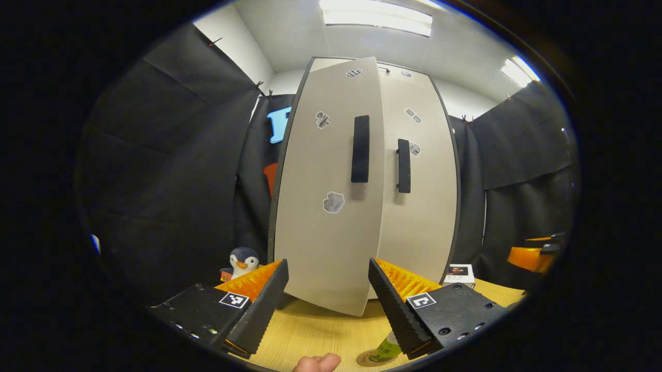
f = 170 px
Question: Could you tell me how far apart pixel [217, 148] and pixel [226, 259] really are? A rough figure will do.
Answer: 69 cm

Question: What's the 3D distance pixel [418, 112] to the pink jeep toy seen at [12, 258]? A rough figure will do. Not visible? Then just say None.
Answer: None

Question: Point to a penguin toy, then give the depth in cm. Not visible? Then just say None.
Answer: [242, 261], 45 cm

